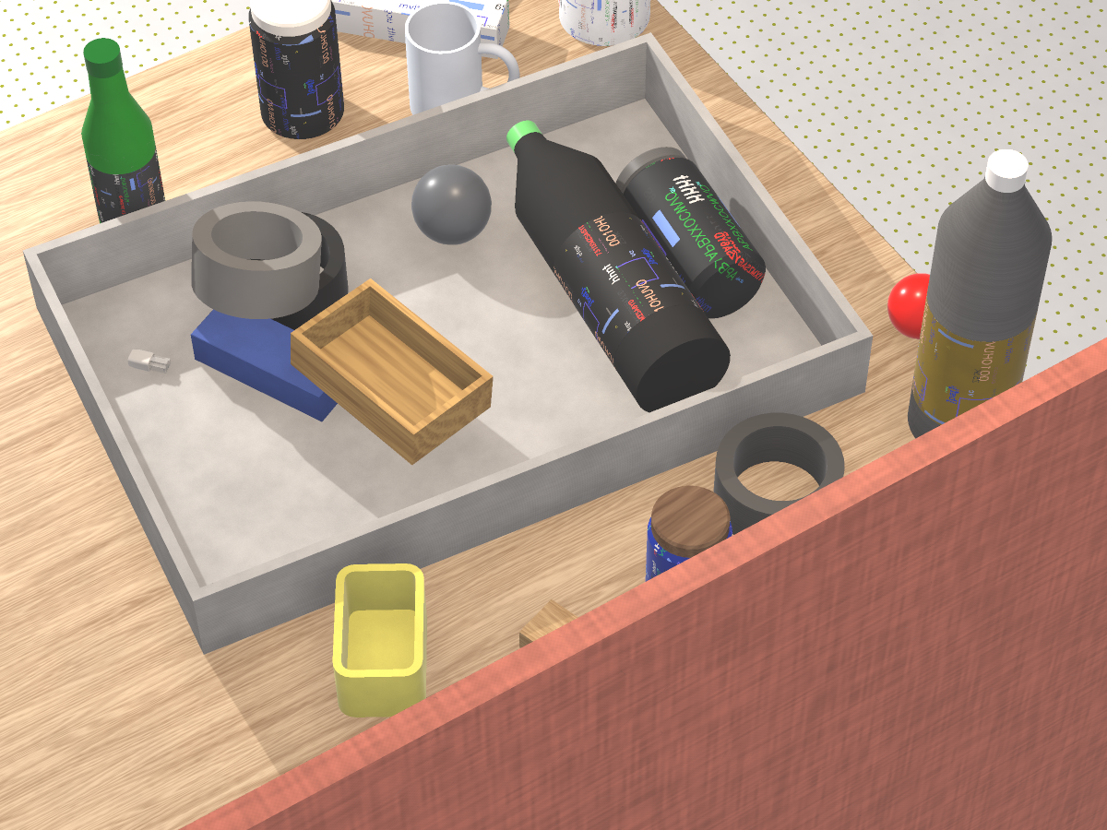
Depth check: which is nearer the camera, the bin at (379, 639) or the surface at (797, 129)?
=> bin at (379, 639)
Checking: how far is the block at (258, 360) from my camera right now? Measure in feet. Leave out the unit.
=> 7.3
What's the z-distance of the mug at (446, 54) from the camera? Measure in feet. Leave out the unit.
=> 7.8
